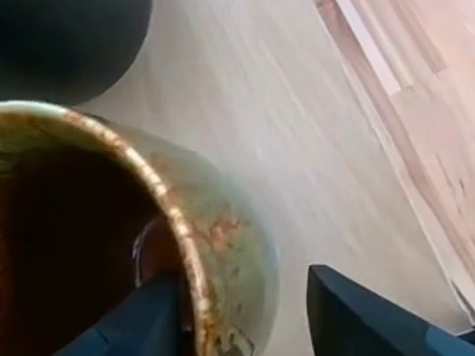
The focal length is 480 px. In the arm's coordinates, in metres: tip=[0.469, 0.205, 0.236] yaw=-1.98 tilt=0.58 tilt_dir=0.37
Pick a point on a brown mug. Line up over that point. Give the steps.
Brown mug: at (34, 246)
Where the gripper would land: (249, 286)
Gap right in the picture ≈ -0.072 m
Gap up in the picture ≈ 0.007 m
Picture right, in the arm's axes = (cos(yaw), sin(yaw)) = (cos(-1.98), sin(-1.98)) = (-0.398, -0.917)
Picture up, in the arm's axes = (-sin(yaw), cos(yaw)) = (0.917, -0.398)
Move = gap right × picture right + gap up × picture up = -0.072 × (-0.398, -0.917) + 0.007 × (0.917, -0.398) = (0.035, 0.063) m
Target = tip + move = (0.469, 0.205) + (0.035, 0.063) = (0.504, 0.268) m
Length of the move = √(0.035² + 0.063²) = 0.072 m
Lined up already (within 0.02 m)? 0.072 ≥ 0.02, so no
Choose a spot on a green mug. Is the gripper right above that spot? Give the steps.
Green mug: at (20, 13)
Where the gripper would land: (249, 286)
Gap right in the picture ≈ -0.074 m
Gap up in the picture ≈ 0.078 m
Picture right, in the arm's axes = (cos(yaw), sin(yaw)) = (cos(-1.98), sin(-1.98)) = (-0.398, -0.917)
Picture up, in the arm's axes = (-sin(yaw), cos(yaw)) = (0.917, -0.398)
Move = gap right × picture right + gap up × picture up = -0.074 × (-0.398, -0.917) + 0.078 × (0.917, -0.398) = (0.101, 0.037) m
Target = tip + move = (0.469, 0.205) + (0.101, 0.037) = (0.570, 0.242) m
Length of the move = √(0.101² + 0.037²) = 0.108 m
Lined up (within 0.02 m)? 0.108 ≥ 0.02, so no
